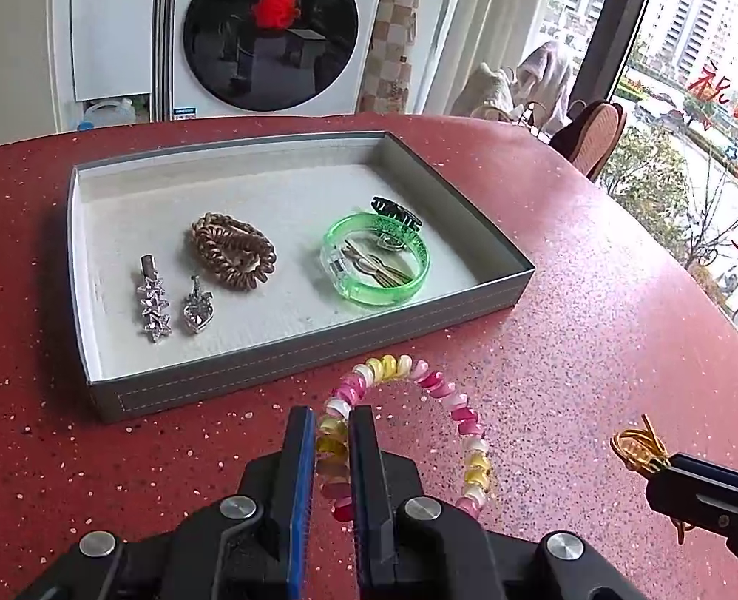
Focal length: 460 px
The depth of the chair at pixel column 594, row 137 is 84.8 cm.
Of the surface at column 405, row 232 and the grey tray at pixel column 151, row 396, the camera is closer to the grey tray at pixel column 151, row 396.
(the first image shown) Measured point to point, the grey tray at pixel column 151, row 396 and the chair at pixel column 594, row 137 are 96.3 cm apart.
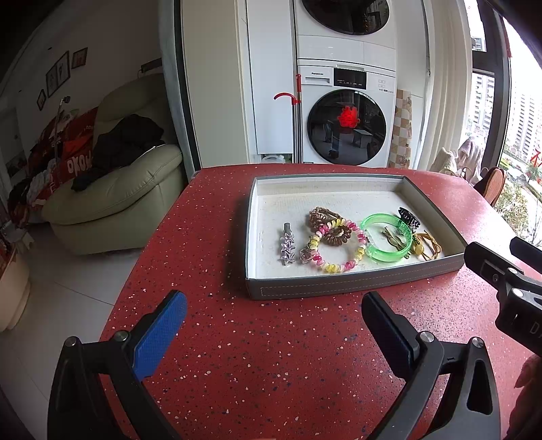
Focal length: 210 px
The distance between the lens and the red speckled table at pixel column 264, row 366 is 15.4 cm.
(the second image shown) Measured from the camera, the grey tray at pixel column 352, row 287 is 19.7 cm away.
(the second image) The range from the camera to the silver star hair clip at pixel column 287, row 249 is 24.8 cm.
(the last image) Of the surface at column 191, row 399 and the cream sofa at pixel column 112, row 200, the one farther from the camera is the cream sofa at pixel column 112, row 200.
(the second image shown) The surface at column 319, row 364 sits 15.1 cm from the camera.
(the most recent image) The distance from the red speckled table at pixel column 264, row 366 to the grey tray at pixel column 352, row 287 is 11.4 cm.
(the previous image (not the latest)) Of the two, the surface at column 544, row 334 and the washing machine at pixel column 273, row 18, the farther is the washing machine at pixel column 273, row 18.
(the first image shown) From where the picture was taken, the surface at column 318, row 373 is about 25.3 cm away.
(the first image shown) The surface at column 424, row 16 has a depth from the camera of 134.5 cm.
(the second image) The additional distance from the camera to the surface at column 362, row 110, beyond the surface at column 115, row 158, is 17.2 cm.
